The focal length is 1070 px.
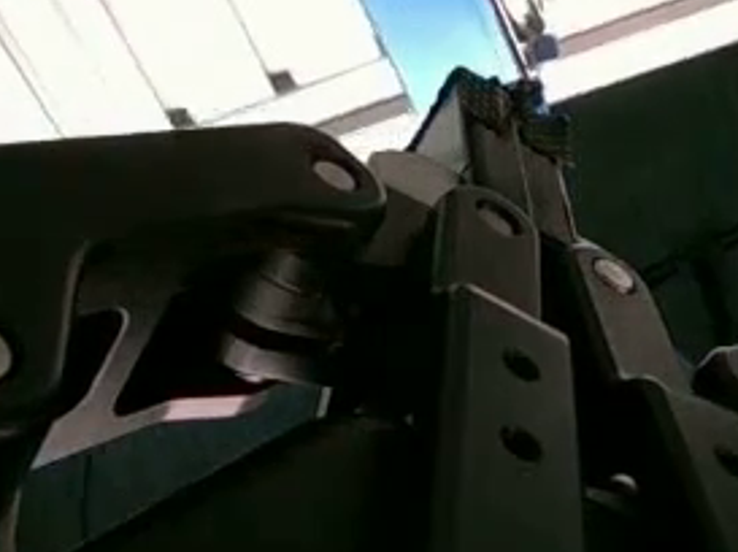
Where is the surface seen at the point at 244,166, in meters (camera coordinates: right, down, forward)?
(-0.012, -0.011, 0.107)

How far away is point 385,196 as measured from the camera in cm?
12.7

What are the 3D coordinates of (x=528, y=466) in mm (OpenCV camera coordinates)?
(12, 15, 83)

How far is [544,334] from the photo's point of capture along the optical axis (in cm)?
10.2

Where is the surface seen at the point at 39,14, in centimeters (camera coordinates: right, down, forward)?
(-11.0, -8.7, 35.8)

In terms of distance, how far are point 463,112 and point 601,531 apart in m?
0.07

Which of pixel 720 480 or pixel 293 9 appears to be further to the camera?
pixel 293 9

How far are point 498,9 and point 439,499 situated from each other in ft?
0.41

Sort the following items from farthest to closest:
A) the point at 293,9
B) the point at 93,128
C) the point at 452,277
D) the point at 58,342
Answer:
the point at 93,128, the point at 293,9, the point at 452,277, the point at 58,342

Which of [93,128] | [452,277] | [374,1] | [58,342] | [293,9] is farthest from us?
[93,128]

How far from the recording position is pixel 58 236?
0.09 metres

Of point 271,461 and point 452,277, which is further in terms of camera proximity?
point 452,277

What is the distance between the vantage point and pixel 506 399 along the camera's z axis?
0.292ft

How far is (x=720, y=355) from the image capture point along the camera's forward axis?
0.12m

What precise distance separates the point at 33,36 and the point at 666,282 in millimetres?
1112

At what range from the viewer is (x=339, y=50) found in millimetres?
356

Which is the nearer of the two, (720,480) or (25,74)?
(720,480)

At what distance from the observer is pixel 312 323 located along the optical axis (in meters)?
0.11

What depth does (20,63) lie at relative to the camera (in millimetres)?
369

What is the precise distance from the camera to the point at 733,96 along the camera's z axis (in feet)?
4.00

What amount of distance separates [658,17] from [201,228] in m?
0.28

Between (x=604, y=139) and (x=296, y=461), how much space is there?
1228mm

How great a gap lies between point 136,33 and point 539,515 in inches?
12.25
